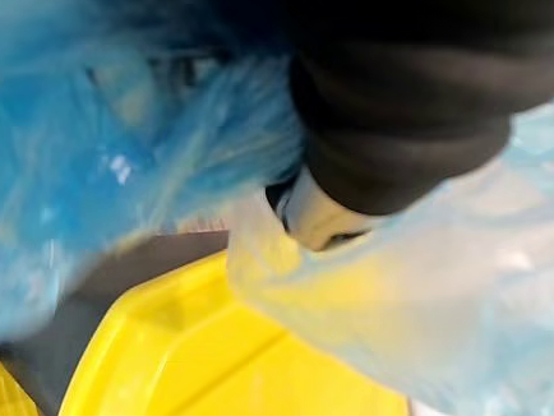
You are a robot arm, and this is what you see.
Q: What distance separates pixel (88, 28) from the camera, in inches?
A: around 3.1 inches
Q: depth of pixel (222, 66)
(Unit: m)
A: around 0.075 metres
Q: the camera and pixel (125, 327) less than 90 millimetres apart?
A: nope
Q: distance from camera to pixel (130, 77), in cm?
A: around 8.1 centimetres
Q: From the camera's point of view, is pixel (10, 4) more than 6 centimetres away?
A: yep
